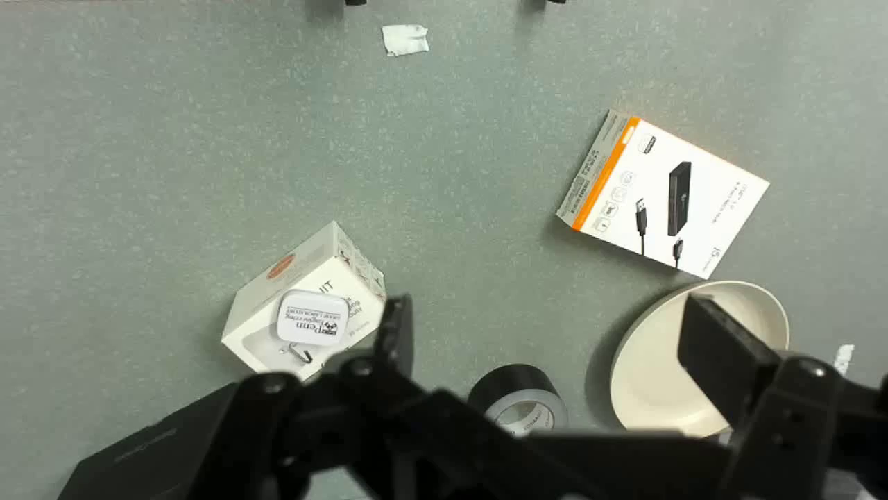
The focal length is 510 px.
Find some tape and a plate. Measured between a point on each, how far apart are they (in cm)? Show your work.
Tape: pixel (513, 394), depth ≈ 60.3 cm
Plate: pixel (658, 400), depth ≈ 71.5 cm
Offset across the image ≈ 22.1 cm
Depth offset = 71.5 - 60.3 = 11.2 cm
Total distance = √(offset across the image² + depth offset²) = √(22.1² + 11.2²) = 24.8 cm
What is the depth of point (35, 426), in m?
0.561
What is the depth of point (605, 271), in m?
0.620
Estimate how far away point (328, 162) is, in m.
0.503
